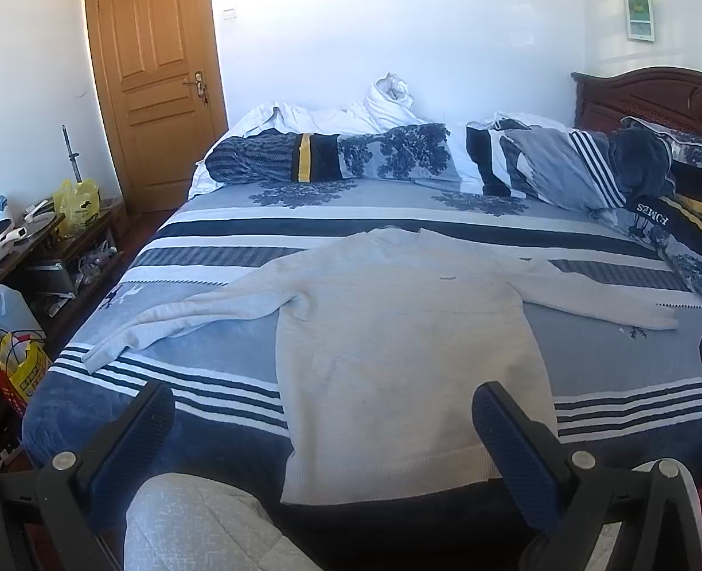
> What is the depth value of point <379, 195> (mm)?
1092
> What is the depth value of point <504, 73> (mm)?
1724
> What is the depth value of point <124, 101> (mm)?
1875
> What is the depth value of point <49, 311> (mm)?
1229
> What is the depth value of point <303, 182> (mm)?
1220
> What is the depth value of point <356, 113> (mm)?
1411
